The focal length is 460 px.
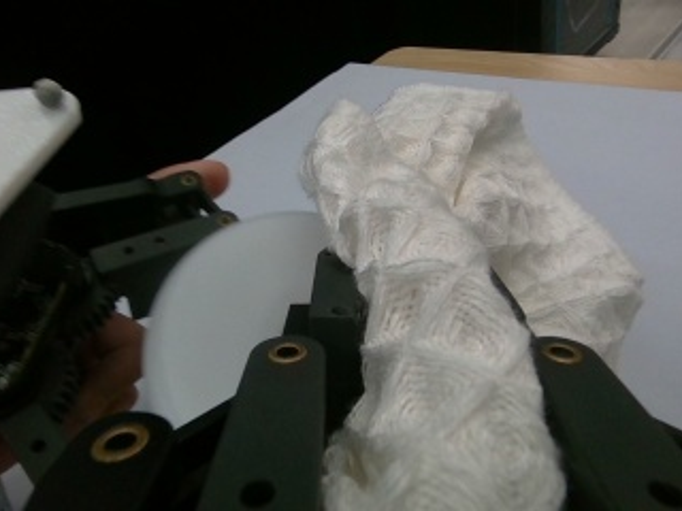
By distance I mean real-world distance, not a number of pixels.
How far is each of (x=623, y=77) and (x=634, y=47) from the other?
1750 mm

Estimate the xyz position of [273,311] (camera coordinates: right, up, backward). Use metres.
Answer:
(-0.018, -0.015, -0.125)

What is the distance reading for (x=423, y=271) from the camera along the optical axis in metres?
0.077

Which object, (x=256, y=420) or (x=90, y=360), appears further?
(x=90, y=360)

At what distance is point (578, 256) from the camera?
0.119 metres

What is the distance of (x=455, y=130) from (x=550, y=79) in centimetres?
41.1

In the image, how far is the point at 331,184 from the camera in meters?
0.096

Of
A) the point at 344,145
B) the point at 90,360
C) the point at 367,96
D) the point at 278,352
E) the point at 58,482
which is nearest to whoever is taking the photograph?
the point at 58,482

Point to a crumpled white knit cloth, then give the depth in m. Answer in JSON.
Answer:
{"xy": [442, 320], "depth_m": 0.072}

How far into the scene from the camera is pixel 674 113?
1.094 ft

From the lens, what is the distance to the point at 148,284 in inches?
6.10

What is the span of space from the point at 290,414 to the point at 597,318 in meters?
0.085

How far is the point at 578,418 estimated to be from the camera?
0.196ft

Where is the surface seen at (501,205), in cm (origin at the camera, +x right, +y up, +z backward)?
(4.0, 1.2, -11.3)

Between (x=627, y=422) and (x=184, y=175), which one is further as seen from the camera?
(x=184, y=175)

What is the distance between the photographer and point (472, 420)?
62 mm

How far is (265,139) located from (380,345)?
0.452 metres

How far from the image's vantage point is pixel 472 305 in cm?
7.3
